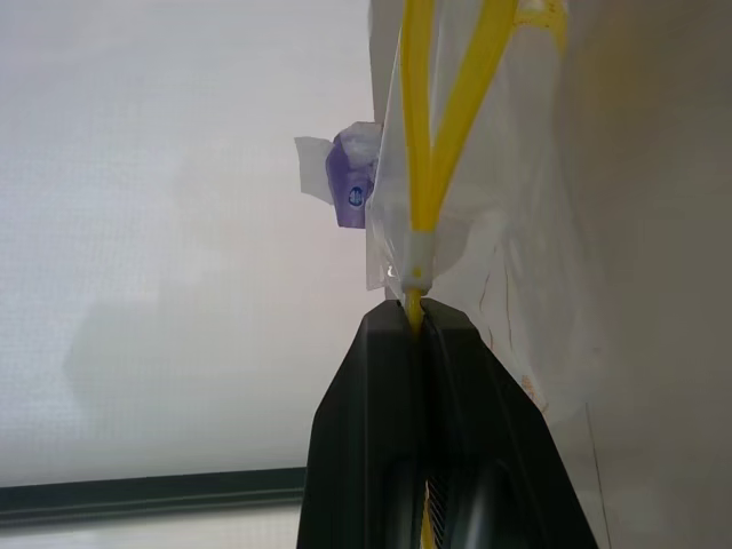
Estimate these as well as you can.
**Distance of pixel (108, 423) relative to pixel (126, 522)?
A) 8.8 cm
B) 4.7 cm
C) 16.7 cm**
C

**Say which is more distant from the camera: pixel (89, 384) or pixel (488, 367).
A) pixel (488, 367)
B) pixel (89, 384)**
B

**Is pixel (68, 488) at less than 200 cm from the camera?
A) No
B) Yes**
B

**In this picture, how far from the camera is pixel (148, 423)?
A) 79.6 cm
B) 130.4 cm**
A

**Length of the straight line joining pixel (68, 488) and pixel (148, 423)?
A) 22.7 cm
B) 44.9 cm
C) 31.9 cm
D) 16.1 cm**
D

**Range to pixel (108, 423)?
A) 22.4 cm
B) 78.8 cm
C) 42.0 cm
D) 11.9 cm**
B

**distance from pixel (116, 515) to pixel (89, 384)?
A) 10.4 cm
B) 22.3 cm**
B

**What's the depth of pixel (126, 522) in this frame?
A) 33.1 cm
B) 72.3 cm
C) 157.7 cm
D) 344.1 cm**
B

